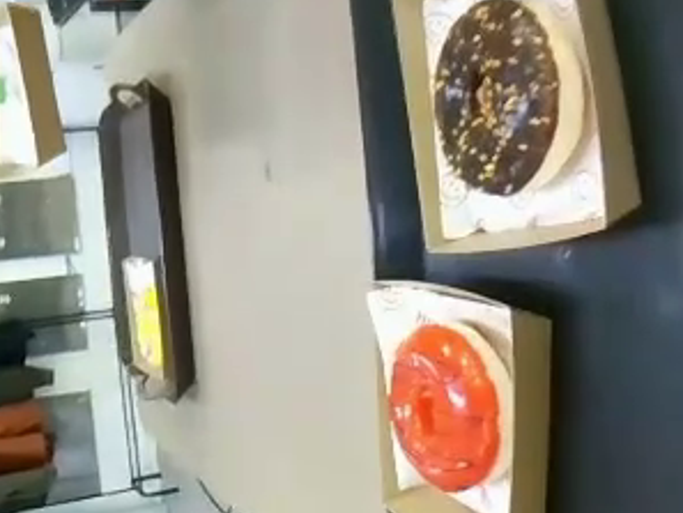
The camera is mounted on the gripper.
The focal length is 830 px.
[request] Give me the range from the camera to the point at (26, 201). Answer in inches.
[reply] 168.0 in
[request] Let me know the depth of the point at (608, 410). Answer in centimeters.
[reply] 37.6 cm
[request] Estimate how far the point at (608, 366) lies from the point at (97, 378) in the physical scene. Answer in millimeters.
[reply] 4403 mm
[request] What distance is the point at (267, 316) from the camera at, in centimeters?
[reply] 74.0 cm
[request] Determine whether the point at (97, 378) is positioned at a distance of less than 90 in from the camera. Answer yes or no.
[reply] No
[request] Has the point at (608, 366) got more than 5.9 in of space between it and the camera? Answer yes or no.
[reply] Yes
